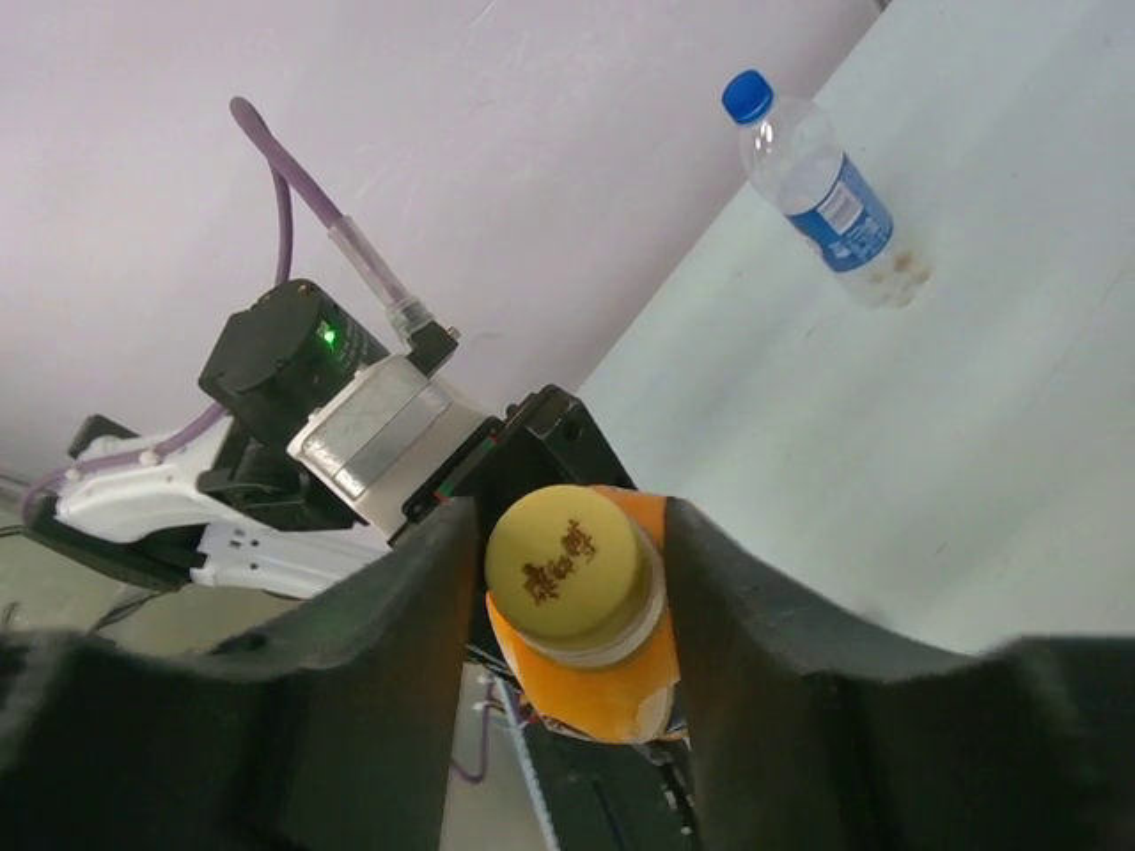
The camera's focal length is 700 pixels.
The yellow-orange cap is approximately 1.2 inches in width.
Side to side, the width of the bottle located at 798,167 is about 2.3 inches.
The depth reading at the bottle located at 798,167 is 18.7 inches.
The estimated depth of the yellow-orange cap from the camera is 5.0 inches.
